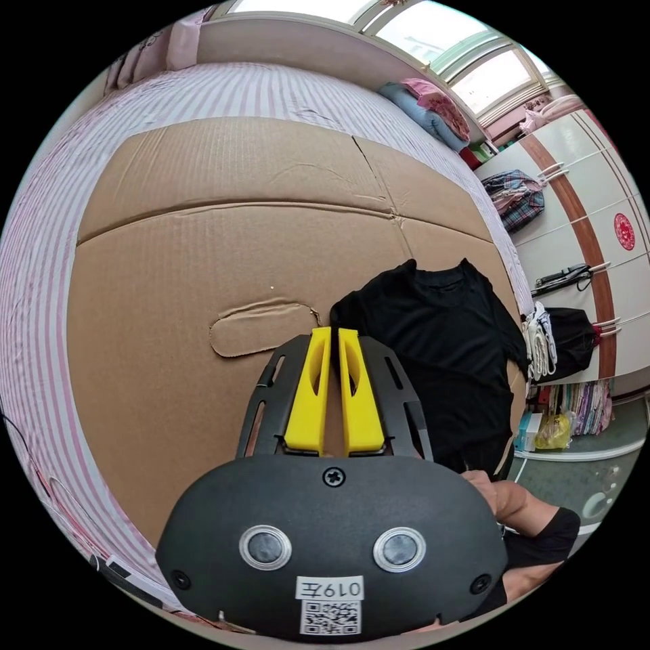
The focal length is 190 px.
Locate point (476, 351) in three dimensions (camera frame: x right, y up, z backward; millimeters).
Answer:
(373, -56, -387)

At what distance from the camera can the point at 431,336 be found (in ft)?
1.05

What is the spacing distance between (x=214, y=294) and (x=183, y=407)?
0.13m

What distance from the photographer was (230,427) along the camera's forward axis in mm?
177

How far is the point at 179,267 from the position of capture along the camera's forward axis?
0.589 ft

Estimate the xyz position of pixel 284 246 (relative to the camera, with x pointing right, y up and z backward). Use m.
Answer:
(-0.057, 0.112, -0.241)

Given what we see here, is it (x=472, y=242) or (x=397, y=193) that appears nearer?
(x=397, y=193)

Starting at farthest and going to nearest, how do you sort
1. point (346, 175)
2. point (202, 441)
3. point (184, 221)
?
point (346, 175) → point (184, 221) → point (202, 441)

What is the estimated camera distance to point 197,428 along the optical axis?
0.529 ft

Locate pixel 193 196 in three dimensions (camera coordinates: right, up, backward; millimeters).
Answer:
(-192, 191, -192)

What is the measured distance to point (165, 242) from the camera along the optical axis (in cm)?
17.3

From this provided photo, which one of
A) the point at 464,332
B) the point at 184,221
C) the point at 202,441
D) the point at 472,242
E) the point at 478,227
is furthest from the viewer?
the point at 478,227

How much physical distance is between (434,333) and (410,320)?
0.07m

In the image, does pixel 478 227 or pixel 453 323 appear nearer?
pixel 453 323

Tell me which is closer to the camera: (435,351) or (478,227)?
(435,351)

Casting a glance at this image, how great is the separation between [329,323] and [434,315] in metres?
0.22

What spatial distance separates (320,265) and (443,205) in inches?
22.11

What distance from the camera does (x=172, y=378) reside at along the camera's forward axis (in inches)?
6.33

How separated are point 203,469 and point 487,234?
1.22 metres

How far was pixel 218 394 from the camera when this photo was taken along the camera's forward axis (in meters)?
0.18

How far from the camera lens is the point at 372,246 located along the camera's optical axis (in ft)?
1.01

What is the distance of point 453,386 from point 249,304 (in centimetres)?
39.1

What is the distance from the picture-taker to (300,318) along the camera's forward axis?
0.23 meters
